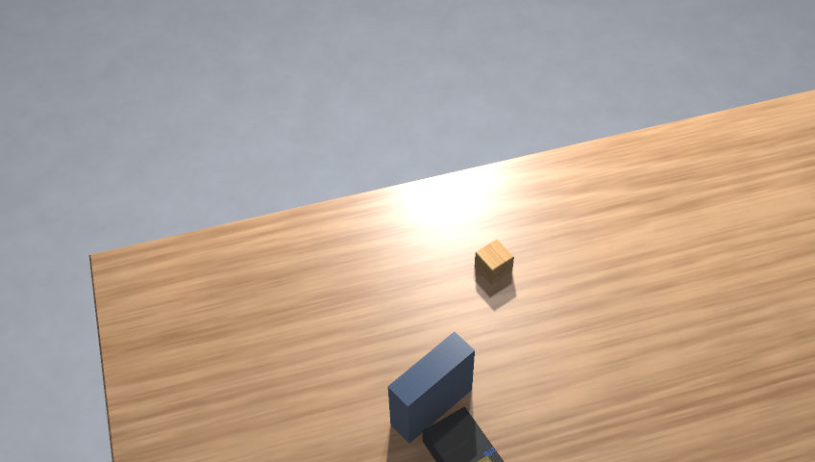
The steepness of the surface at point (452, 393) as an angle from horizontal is 90 degrees.
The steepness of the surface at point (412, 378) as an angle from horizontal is 0 degrees.
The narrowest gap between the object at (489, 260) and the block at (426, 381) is 9.5 centimetres.
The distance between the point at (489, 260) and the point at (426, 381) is 16.1 centimetres.
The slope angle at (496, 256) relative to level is 0 degrees.
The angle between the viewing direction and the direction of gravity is 36 degrees.
